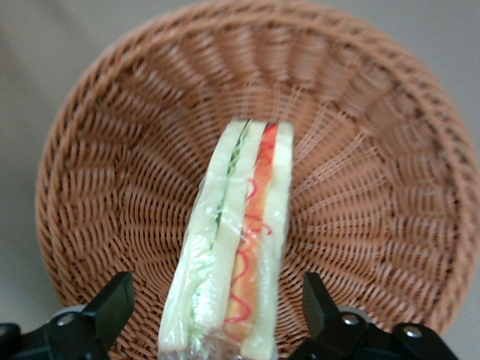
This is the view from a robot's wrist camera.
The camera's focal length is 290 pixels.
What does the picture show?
A gripper is positioned over a brown woven basket holding a plastic-wrapped sandwich.

Please tell me the depth of the sandwich near (236, 247) as seen from the camera. Answer in a sentence.
In camera coordinates, the sandwich near (236, 247) has a depth of 5.7 in.

What left/right and up/down correction puts the sandwich near (236, 247) dead ahead of the jaws? Answer in a sentence.
The planar move that aligns the end effector with the sandwich near (236, 247) is 0.4 in to the right and 0.9 in up.

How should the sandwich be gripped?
Gently, so it isn't squashed.

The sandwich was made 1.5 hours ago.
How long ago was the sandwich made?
The sandwich was made 1.5 hours ago.

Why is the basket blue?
It isn't blue; it's brown.

